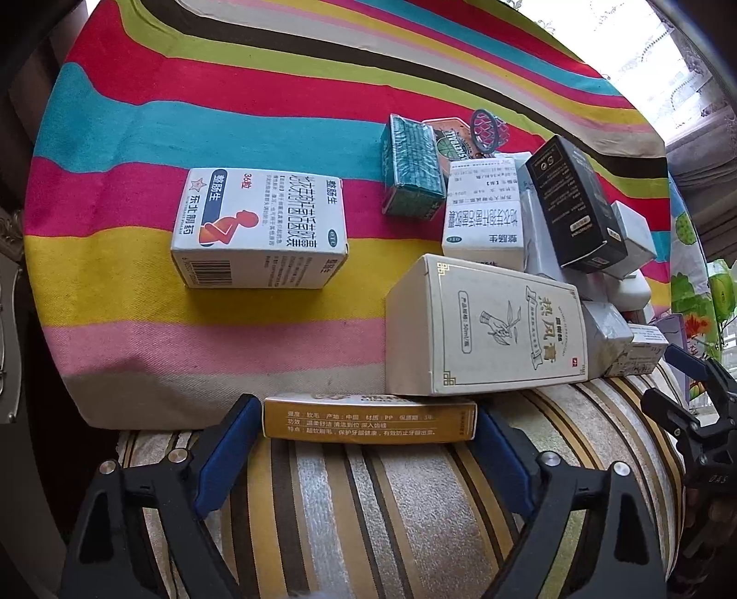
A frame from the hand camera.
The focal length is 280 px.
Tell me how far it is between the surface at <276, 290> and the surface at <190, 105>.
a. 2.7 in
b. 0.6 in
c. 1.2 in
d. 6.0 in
d
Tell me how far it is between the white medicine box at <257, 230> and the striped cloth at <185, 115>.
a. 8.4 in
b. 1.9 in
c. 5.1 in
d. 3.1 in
c
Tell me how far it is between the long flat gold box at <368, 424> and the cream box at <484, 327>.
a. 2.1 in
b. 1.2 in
a
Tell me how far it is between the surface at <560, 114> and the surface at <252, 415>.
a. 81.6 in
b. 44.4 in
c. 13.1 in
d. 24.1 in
d
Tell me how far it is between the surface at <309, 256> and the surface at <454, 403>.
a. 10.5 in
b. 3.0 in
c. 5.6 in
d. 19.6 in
b
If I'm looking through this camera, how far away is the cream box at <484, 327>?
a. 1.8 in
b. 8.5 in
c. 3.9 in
c
